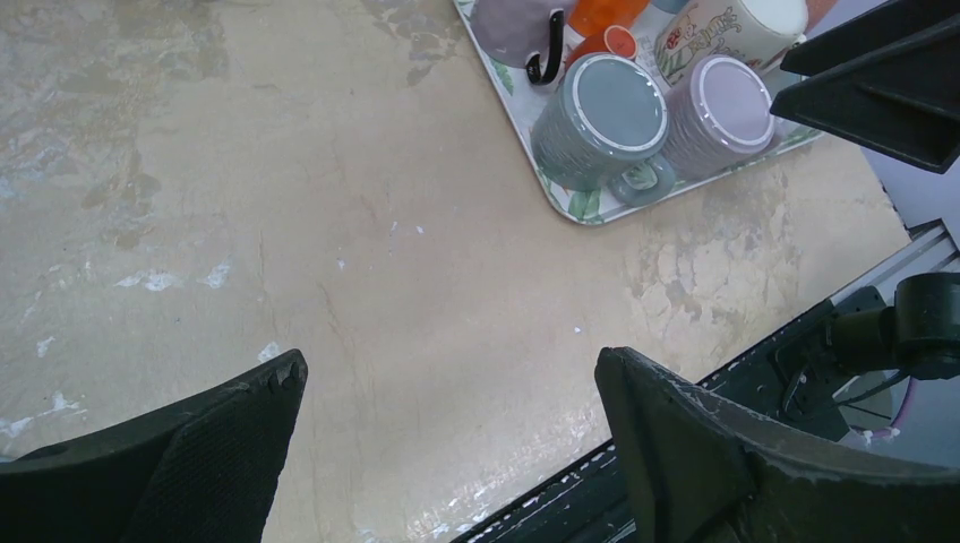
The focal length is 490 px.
Q: Left or right in the image: which way should the patterned tray at 591,208 be moved to line up with the gripper?
A: left
Q: To drag the patterned tray at 591,208 across to the handle at 538,78, does it go up or down in the image?
A: up
Q: Along the horizontal axis, is the end effector left of the handle at 538,78? Answer yes or no.
A: yes
